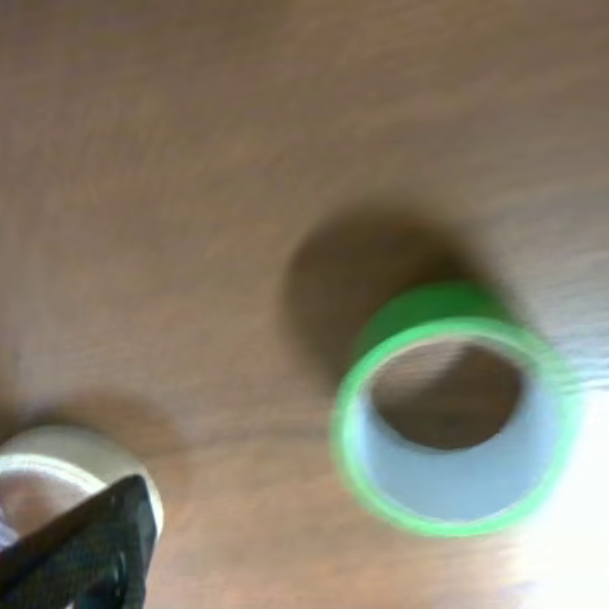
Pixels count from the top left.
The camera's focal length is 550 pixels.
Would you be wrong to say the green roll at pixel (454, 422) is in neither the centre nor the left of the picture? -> No.
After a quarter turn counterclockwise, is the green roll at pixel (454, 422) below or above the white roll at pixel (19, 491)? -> Above.
